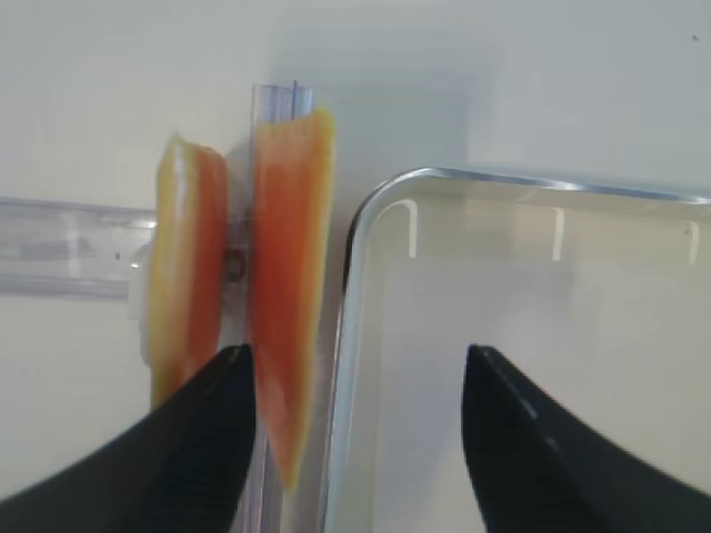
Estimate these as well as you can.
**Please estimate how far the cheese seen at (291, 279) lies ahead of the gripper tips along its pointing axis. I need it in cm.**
0.9 cm

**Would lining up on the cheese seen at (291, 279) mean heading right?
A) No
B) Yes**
A

